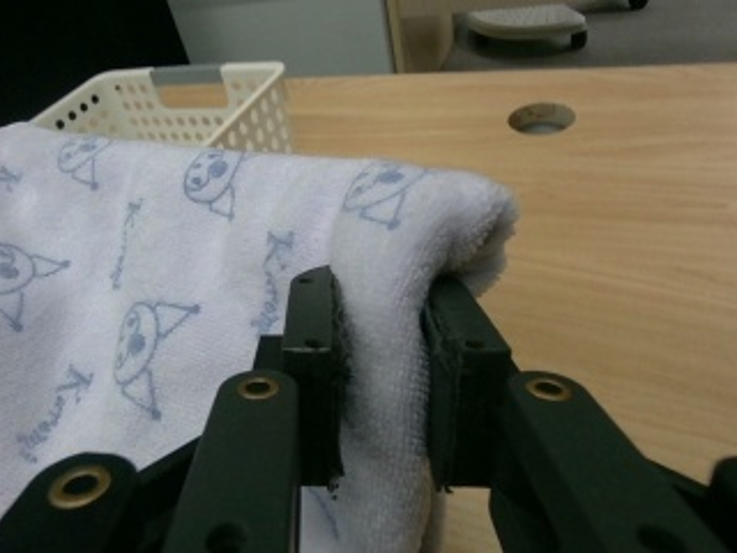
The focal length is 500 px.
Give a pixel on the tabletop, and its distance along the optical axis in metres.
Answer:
(646, 231), 0.299 metres

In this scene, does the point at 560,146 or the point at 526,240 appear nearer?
the point at 526,240

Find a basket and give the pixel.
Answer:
(185, 97)

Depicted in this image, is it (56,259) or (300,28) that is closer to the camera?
(56,259)

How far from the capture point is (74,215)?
144 millimetres

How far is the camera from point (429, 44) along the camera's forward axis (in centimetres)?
166.8

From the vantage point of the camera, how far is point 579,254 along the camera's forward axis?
0.295 metres

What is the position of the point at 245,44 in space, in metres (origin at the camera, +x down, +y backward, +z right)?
(-0.718, -1.521, -0.383)

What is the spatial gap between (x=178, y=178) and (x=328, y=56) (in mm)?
1505

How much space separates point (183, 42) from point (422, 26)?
735 millimetres

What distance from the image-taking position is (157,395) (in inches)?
3.70

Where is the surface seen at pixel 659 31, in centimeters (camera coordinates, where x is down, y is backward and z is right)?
(-80.0, -169.9, 94.5)

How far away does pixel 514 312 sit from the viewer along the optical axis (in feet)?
0.897

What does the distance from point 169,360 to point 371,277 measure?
4.4 cm

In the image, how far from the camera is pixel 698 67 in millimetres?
414

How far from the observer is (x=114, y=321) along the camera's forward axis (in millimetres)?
112

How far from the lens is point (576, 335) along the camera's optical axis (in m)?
0.256

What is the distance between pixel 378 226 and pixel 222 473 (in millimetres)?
50

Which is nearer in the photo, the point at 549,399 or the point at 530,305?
the point at 549,399

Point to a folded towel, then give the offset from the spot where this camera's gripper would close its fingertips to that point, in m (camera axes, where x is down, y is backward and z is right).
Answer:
(130, 312), offset (0.002, 0.002, -0.054)
